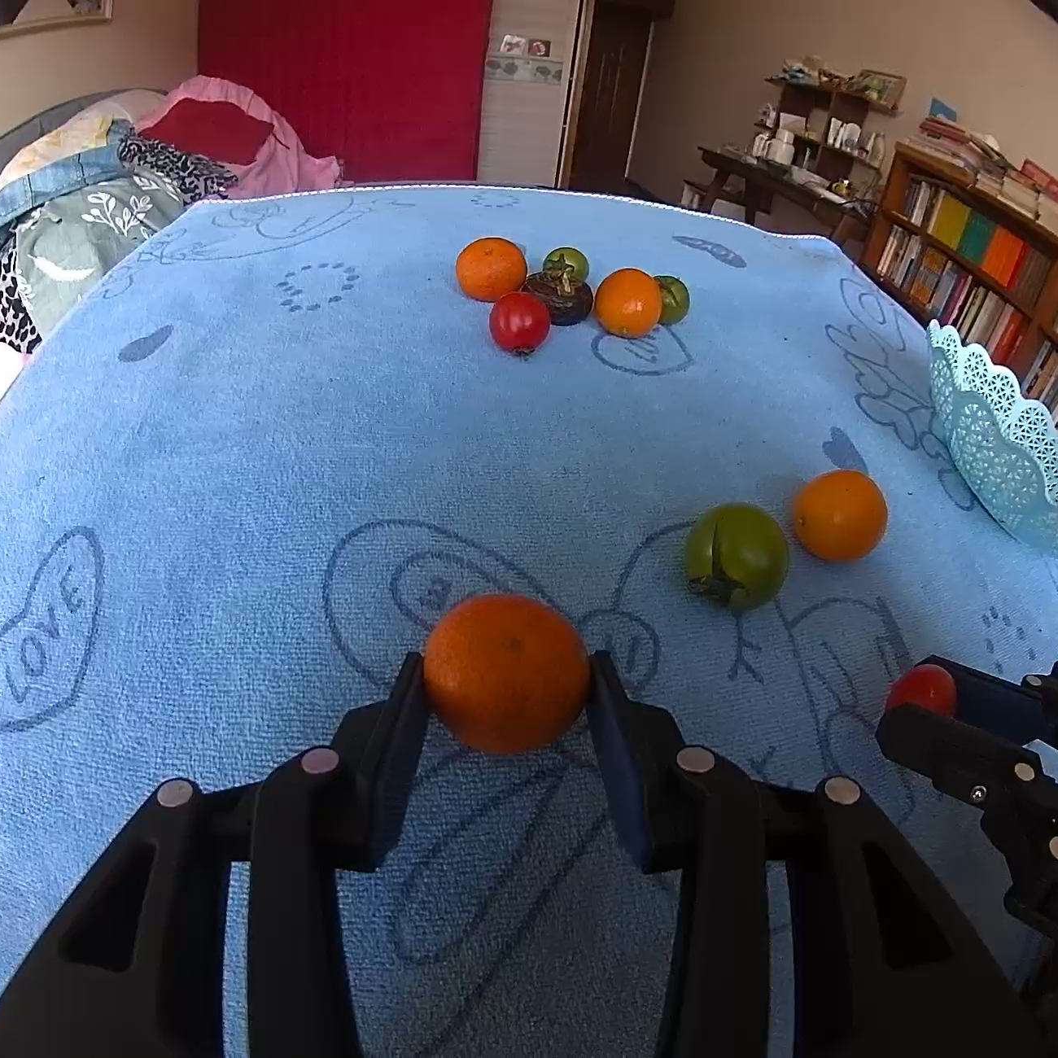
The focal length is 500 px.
Prompt: When the tomato seen at column 922, row 690 is moved to the blue towel seen at column 188, row 489, does it go right or left in the photo?
Response: Left.

Prompt: Is the orange mandarin less than 9 cm wide from edge to edge? True or false?
Response: True.

Prompt: To be placed on the tomato seen at column 922, row 690, does the blue towel seen at column 188, row 489 have to go down or up in the frame?
Response: Down.

Prompt: Toward the blue towel seen at column 188, row 489: does the orange mandarin go closer to the camera or farther from the camera?
Response: Farther.

